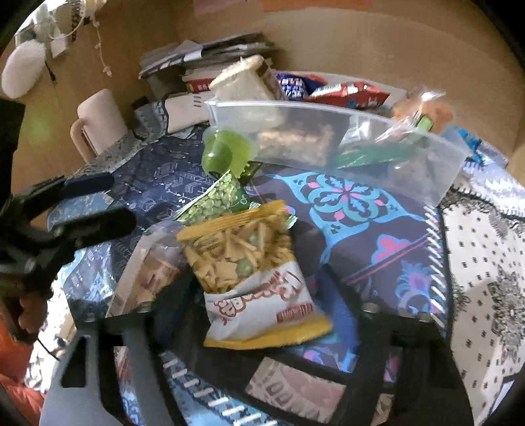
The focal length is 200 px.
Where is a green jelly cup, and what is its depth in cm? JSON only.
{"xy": [226, 154], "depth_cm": 18.0}
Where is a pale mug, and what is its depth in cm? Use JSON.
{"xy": [98, 121], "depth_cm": 25.8}
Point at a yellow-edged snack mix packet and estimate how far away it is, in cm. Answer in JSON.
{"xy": [253, 272], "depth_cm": 9.7}
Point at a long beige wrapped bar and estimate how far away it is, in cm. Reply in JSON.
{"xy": [148, 279], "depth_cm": 10.6}
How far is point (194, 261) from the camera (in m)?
0.101
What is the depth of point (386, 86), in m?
0.195
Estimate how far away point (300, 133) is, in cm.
16.5
